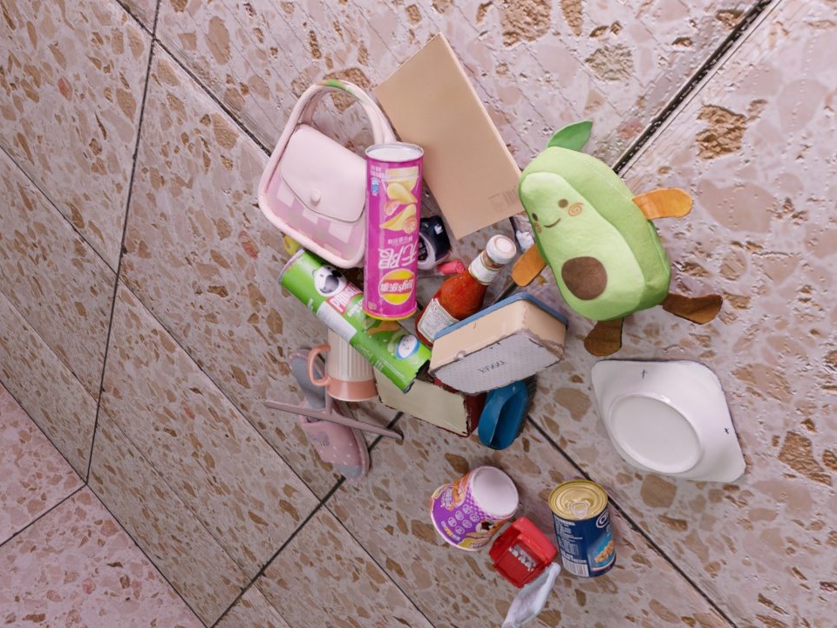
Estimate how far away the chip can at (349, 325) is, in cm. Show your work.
Edge pixels: (287, 261), (419, 372)
Real size across the line of sight: about 23.6 cm
Apparent size = sqrt((419 - 287)^2 + (372 - 261)^2) = 172 px
Focal length: about 800 px
Depth = focal length * real size / apparent size = 800 * 23.6 / 172 = 109.8 cm
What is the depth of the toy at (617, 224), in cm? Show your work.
Edge pixels: (533, 159), (707, 322)
Real size across the line of sight: about 24.5 cm
Apparent size = sqrt((707 - 533)^2 + (322 - 159)^2) = 238 px
Depth = focal length * real size / apparent size = 800 * 24.5 / 238 = 82.4 cm
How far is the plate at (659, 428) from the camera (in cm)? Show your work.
Edge pixels: (593, 366), (743, 473)
Real size across the line of sight: about 21.2 cm
Apparent size = sqrt((743 - 593)^2 + (473 - 366)^2) = 184 px
Depth = focal length * real size / apparent size = 800 * 21.2 / 184 = 92.2 cm
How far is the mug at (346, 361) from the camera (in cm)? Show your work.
Edge pixels: (313, 348), (373, 398)
Real size across the line of sight: about 11.8 cm
Apparent size = sqrt((373 - 313)^2 + (398 - 348)^2) = 78 px
Depth = focal length * real size / apparent size = 800 * 11.8 / 78 = 121.0 cm
